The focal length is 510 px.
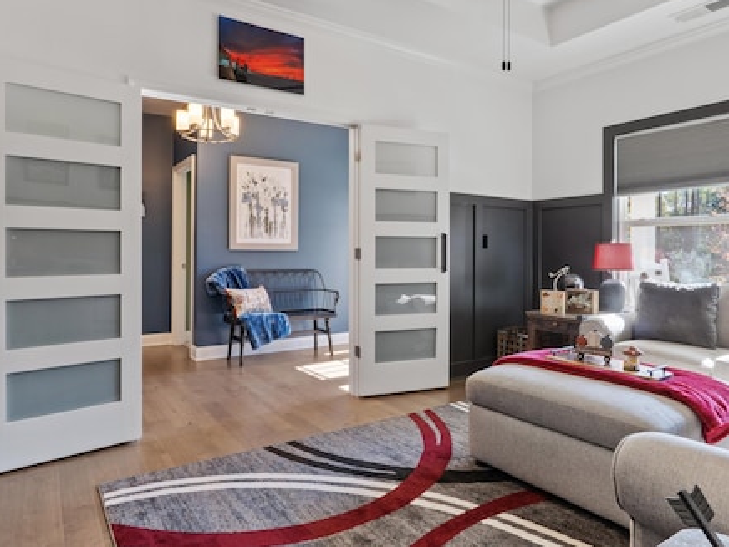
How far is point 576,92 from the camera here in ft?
15.8

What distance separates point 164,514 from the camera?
2211 millimetres

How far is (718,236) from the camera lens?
4.00 metres

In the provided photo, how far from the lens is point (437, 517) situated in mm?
2204

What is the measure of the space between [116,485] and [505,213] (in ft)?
13.1

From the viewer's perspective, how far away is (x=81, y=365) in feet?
9.45

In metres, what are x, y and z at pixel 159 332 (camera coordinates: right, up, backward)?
(-2.50, -0.71, -6.17)

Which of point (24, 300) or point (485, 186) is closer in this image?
point (24, 300)

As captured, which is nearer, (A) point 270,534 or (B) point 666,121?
(A) point 270,534

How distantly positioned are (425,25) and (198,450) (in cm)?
334

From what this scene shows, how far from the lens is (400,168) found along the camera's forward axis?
4.19 meters

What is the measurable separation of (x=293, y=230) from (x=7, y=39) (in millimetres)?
3662

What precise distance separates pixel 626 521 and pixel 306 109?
3.12 metres

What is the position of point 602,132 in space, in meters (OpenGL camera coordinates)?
(2.16, 1.28, -4.61)

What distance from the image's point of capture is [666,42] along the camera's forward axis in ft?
13.4

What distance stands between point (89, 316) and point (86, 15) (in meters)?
1.76

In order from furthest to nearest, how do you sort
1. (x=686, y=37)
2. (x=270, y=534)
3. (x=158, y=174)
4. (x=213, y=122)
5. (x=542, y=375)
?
(x=158, y=174), (x=213, y=122), (x=686, y=37), (x=542, y=375), (x=270, y=534)

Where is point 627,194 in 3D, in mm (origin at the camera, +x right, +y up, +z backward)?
(2323, 699, -4501)

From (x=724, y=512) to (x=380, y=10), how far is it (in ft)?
11.4

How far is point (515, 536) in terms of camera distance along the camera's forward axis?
2.07m

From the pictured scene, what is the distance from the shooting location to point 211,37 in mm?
3309

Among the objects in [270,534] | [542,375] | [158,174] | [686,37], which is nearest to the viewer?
[270,534]
